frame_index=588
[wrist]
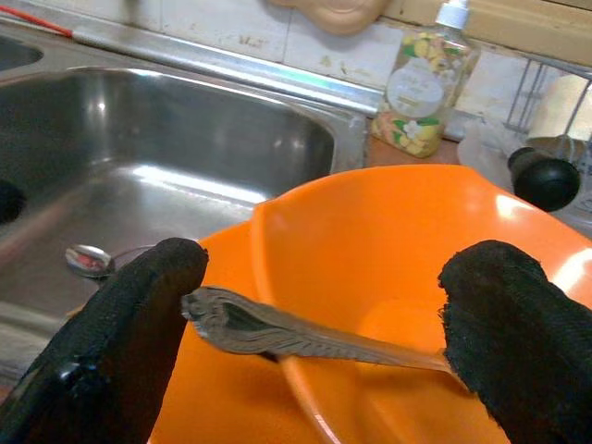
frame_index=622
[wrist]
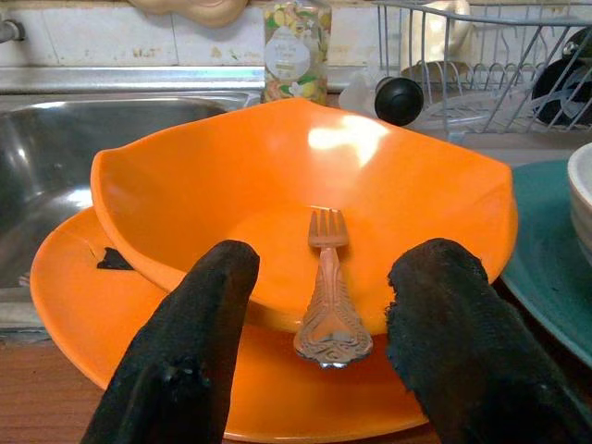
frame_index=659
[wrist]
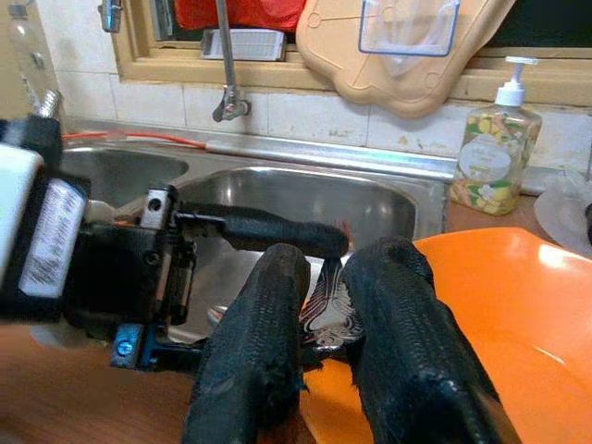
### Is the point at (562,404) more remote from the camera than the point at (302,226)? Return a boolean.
True

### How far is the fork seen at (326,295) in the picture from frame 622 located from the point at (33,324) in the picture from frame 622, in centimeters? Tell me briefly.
Around 15.1 centimeters.

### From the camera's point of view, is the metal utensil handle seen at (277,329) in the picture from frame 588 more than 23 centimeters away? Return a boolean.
False

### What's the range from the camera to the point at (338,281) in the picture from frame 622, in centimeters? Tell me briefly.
Close to 14.1 centimeters.

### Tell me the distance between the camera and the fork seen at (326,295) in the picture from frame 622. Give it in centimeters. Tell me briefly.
I'd estimate 12.9 centimeters.

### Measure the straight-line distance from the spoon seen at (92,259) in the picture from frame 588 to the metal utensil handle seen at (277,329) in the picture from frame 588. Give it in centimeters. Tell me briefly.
approx 37.7 centimeters

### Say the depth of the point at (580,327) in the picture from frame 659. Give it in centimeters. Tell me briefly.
About 23.7 centimeters from the camera.

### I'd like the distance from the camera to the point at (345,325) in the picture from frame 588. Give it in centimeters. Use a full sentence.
The camera is 17.2 centimeters from the point at (345,325) in the picture from frame 588.

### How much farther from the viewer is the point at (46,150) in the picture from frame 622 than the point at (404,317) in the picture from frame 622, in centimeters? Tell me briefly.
Looks like 44.7 centimeters.

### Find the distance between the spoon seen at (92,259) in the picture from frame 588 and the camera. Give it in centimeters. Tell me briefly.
40.9 centimeters.

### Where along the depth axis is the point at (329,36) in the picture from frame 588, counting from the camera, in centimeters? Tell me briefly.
Depth: 50.7 centimeters.

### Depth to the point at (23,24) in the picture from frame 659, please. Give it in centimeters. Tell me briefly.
Close to 73.1 centimeters.

